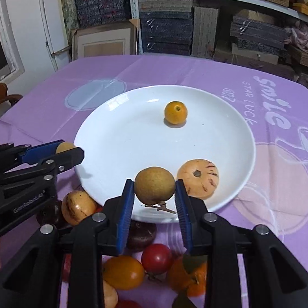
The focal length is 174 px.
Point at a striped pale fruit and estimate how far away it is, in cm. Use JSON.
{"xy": [198, 178], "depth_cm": 17.7}
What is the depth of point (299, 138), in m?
0.26
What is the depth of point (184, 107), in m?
0.27
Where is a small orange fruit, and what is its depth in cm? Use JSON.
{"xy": [175, 113], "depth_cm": 27.0}
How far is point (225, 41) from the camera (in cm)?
105.6
